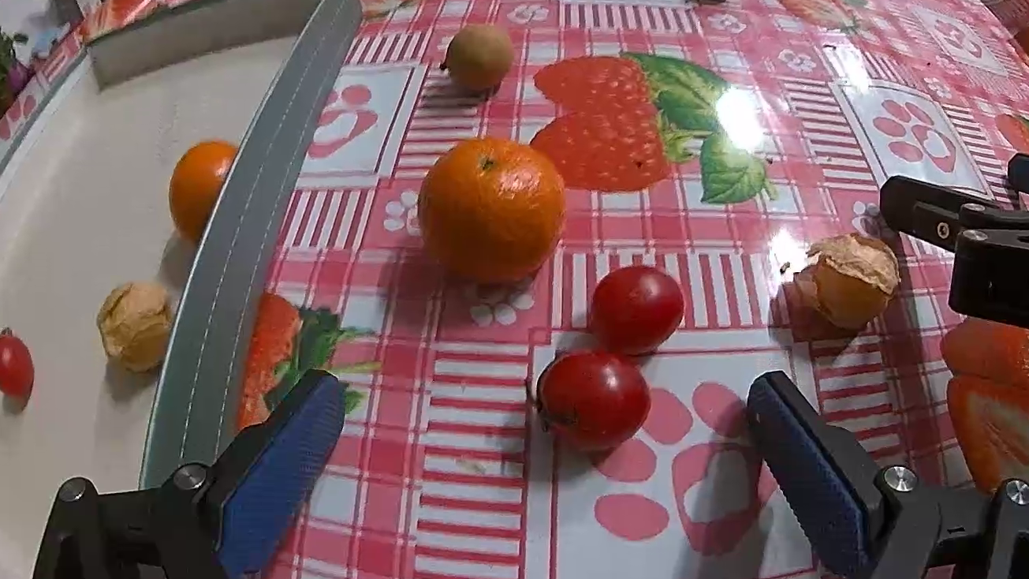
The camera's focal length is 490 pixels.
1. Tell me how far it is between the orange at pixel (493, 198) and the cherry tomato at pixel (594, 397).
5.1 centimeters
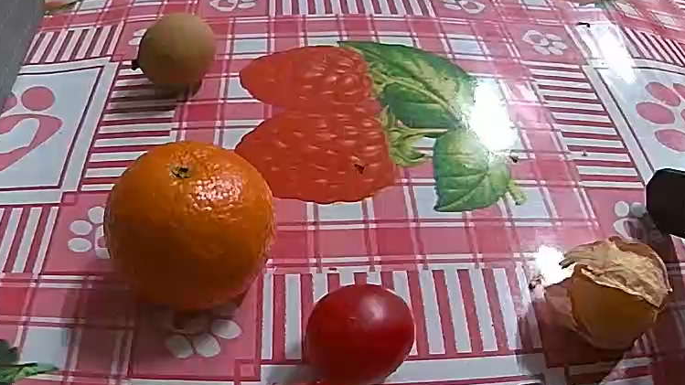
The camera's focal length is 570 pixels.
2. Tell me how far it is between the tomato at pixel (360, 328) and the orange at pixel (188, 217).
4.1 centimeters
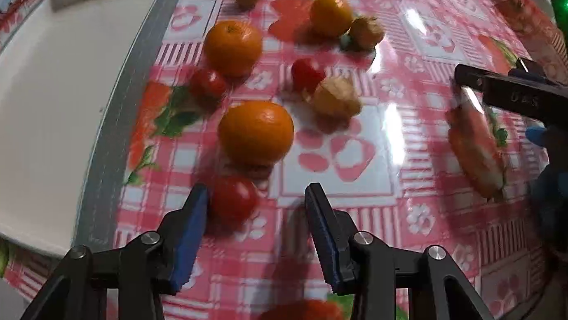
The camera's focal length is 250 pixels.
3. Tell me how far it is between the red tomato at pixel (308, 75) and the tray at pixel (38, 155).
20.0 centimeters
